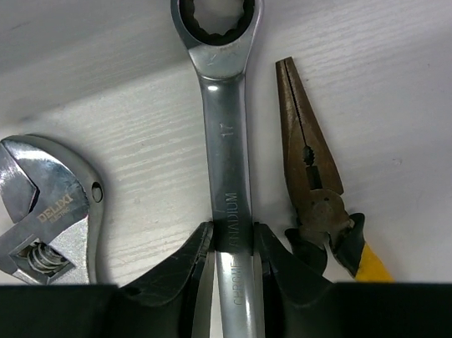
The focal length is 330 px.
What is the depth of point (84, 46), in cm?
12.8
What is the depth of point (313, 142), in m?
0.13
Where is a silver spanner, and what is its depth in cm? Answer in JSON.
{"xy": [224, 153], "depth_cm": 13.1}
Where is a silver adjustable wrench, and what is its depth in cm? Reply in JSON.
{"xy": [40, 207], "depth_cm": 13.9}
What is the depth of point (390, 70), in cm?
12.4
